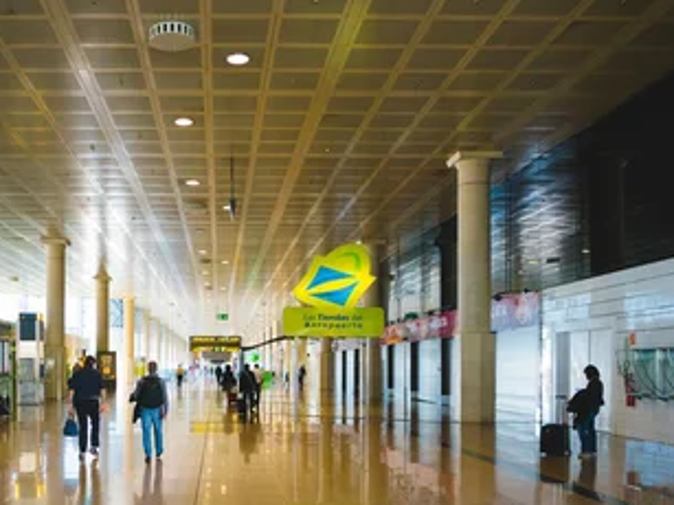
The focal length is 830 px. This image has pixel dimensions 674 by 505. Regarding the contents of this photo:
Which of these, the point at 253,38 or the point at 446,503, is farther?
the point at 253,38

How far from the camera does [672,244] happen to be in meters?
31.9

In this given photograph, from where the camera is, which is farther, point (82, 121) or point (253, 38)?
point (82, 121)

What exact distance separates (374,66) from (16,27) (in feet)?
21.0

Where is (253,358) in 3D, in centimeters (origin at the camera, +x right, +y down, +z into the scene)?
(-737, 937, 7215)

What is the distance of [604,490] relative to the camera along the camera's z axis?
1110cm

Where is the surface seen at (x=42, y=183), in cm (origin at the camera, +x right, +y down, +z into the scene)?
(-900, -213, 2483)

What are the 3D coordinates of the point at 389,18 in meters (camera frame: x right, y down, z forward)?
(0.81, -3.73, 13.90)

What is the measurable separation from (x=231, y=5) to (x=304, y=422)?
519 inches

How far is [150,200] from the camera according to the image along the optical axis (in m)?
27.5

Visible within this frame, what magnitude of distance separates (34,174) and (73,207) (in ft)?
15.9

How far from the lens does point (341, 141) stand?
20898 mm

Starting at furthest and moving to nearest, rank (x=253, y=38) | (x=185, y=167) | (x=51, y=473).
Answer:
1. (x=185, y=167)
2. (x=253, y=38)
3. (x=51, y=473)

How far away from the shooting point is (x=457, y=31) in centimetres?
1455

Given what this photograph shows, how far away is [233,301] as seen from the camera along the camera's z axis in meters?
71.7

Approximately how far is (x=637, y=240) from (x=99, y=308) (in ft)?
104

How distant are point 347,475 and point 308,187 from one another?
15164 mm

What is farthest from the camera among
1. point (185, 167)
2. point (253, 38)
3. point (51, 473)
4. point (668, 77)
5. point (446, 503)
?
point (185, 167)

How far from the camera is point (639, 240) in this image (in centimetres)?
3164

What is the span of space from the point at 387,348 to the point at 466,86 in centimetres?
3452

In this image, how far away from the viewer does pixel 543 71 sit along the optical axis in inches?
651

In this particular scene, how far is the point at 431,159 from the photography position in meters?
23.0
